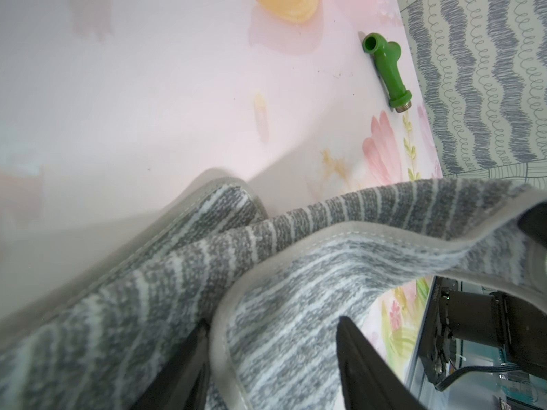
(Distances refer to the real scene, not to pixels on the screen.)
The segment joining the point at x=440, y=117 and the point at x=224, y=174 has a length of 0.561 m.
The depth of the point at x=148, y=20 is 0.113 m.
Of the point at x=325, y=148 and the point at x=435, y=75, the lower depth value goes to the point at x=325, y=148.
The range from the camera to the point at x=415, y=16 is 0.447 m.
